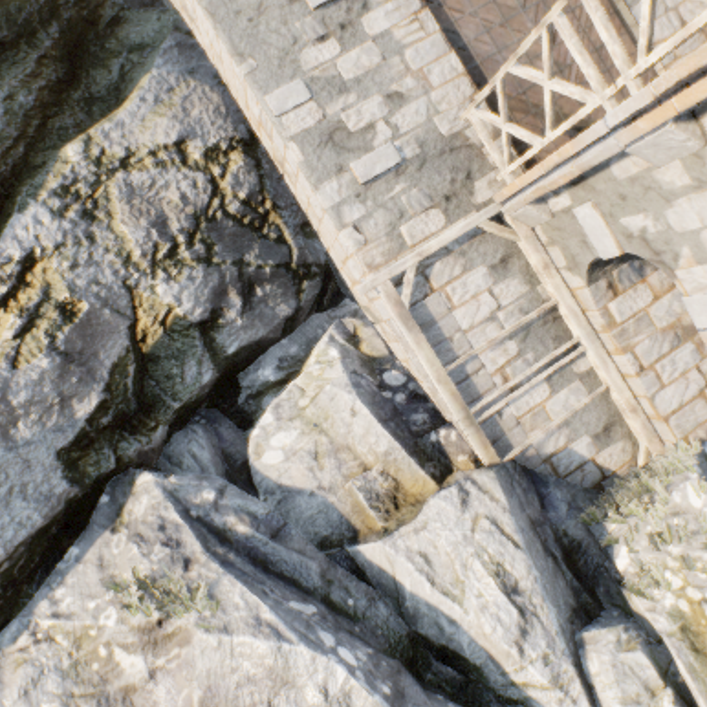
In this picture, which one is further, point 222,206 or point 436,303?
point 222,206

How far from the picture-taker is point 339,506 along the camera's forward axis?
8.56 metres

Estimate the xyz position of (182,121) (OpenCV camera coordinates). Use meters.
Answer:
(-2.84, -3.88, 9.50)

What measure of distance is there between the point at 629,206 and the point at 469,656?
558cm

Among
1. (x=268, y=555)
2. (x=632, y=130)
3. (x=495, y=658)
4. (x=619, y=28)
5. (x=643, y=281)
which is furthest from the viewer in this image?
(x=619, y=28)

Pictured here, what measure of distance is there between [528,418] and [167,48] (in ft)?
28.0

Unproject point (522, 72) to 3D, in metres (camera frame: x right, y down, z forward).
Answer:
(1.90, -3.16, 6.27)

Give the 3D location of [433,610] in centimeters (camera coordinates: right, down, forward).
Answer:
(98, 310, 743)

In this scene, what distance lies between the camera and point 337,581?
7.75 meters

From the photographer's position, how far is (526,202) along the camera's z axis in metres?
7.78

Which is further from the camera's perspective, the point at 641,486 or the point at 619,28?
the point at 619,28

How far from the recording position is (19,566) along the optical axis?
809cm

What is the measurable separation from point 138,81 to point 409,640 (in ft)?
31.1

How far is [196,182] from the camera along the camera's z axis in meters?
9.46

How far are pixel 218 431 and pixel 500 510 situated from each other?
461 centimetres

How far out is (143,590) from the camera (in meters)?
7.36

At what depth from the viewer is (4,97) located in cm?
881

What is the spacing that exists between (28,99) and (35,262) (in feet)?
9.66

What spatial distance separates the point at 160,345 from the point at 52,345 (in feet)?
4.90

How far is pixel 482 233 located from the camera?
8695 millimetres

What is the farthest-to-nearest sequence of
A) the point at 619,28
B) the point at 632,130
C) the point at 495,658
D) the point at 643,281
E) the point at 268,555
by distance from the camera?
the point at 619,28
the point at 643,281
the point at 268,555
the point at 495,658
the point at 632,130

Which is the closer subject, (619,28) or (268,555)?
(268,555)

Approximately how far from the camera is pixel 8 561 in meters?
7.79
